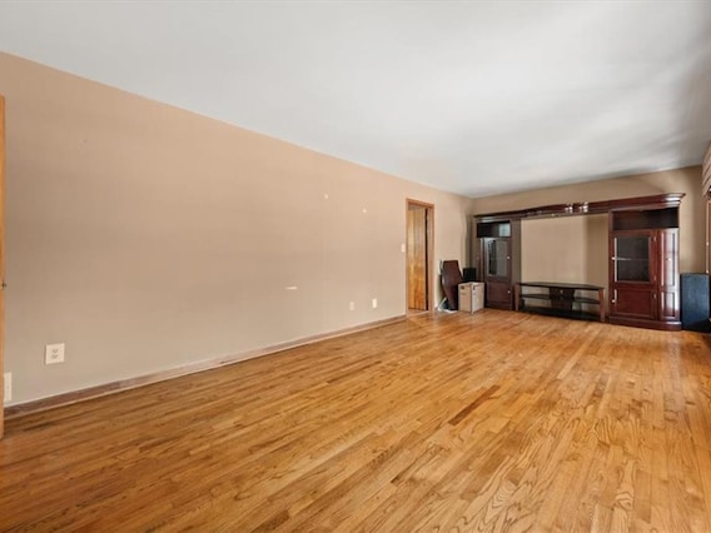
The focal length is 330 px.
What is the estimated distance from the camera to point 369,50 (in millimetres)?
2132

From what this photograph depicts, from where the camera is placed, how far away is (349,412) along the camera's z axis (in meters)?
2.26

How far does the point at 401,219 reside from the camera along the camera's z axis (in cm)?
552

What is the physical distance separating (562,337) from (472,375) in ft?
7.07

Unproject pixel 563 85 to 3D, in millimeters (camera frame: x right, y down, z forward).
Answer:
(1629, -1409, 2510)

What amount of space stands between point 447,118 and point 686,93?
75.4 inches

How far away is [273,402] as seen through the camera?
244cm

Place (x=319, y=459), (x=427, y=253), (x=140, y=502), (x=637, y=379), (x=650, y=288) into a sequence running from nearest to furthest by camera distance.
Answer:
(x=140, y=502) → (x=319, y=459) → (x=637, y=379) → (x=650, y=288) → (x=427, y=253)

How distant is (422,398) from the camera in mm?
2439

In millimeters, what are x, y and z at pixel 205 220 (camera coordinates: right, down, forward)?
(-1412, -435, 3205)

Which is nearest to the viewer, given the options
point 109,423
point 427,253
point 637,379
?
point 109,423

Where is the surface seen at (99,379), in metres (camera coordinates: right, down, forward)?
(-1.94, 0.86, 2.59)

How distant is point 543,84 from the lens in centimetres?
250

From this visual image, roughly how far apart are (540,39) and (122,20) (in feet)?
8.03

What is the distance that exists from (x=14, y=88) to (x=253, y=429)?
275cm

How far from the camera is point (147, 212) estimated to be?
285 centimetres

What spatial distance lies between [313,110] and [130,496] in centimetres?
295

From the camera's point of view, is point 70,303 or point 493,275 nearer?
point 70,303

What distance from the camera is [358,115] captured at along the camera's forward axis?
312cm

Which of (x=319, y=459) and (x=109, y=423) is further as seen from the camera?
(x=109, y=423)

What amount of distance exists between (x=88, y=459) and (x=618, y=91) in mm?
4365

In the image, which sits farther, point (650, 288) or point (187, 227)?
point (650, 288)

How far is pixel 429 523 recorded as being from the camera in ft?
4.21
